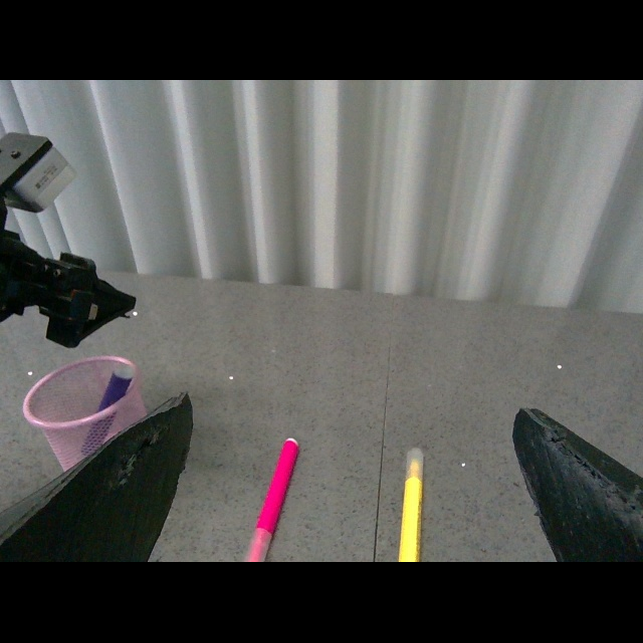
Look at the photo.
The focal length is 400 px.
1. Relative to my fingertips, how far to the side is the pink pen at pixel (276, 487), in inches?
left: 1.9
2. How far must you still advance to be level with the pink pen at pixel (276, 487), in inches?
6.1
